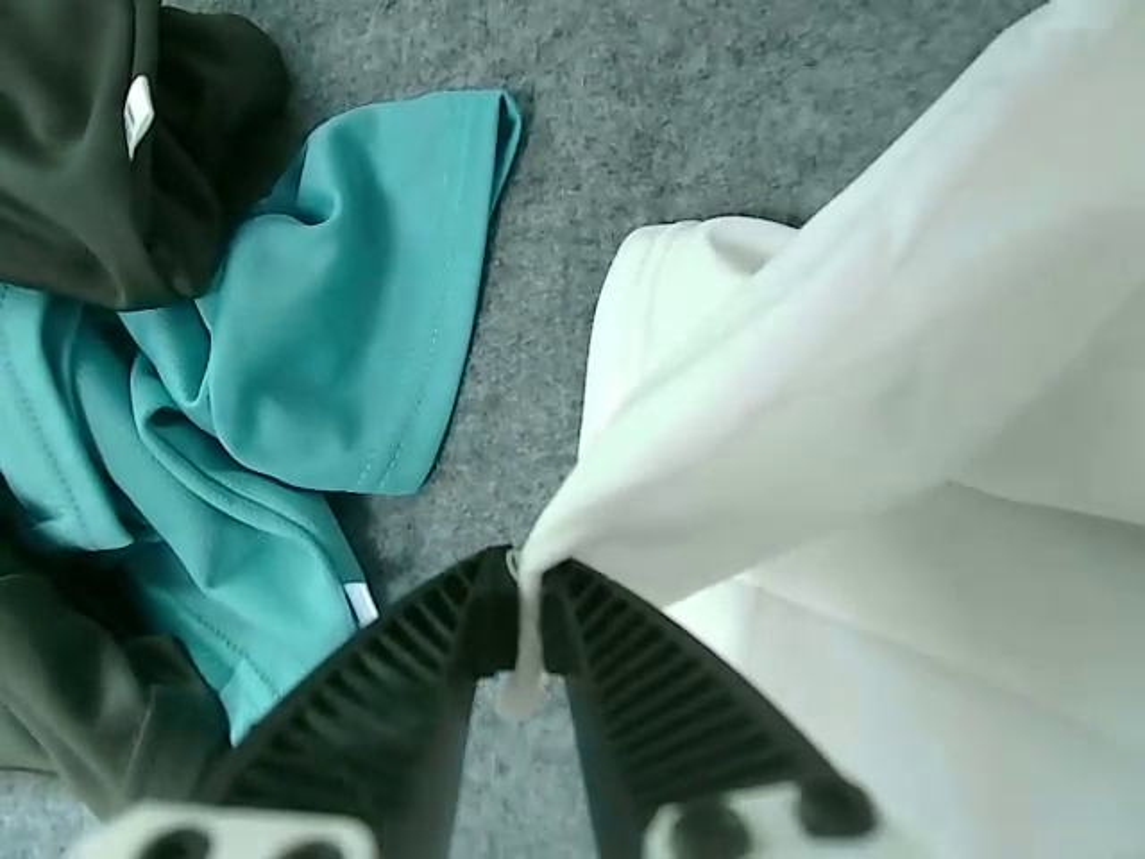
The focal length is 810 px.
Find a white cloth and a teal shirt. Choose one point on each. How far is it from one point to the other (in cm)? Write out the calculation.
White cloth: pixel (877, 410), depth ~ 15.0 cm
Teal shirt: pixel (169, 433), depth ~ 20.0 cm
Gap in the image plane ~ 15.6 cm
Depth gap = 20.0 - 15.0 = 5.0 cm
Distance = sqrt(gap in the image plane**2 + depth gap**2) = sqrt(15.6**2 + 5.0**2) = 16.4 cm
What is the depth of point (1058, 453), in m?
0.15
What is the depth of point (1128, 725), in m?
0.14
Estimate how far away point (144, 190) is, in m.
0.19
